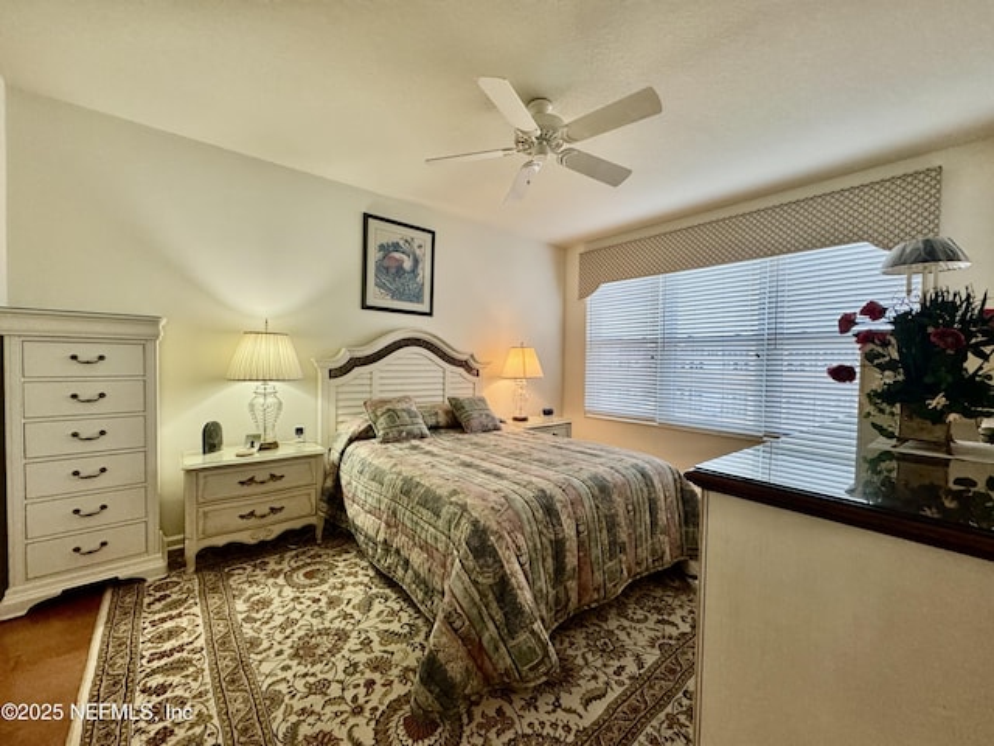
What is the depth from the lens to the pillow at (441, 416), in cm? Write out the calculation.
Edge pixels: (417, 404), (460, 428)
True size across the line of sight ≈ 39.1 cm
Size in the image = √((460 - 417)² + (428 - 404)²) = 49 px
Focal length ≈ 430 px
Depth = focal length · true size / size in the image = 430 · 39.1 / 49 = 343.1 cm
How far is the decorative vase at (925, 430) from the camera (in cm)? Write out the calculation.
Edge pixels: (898, 423), (952, 437)
True size across the line of sight ≈ 14.9 cm
Size in the image = √((952 - 898)² + (437 - 423)²) = 56 px
Depth = focal length · true size / size in the image = 430 · 14.9 / 56 = 114.4 cm
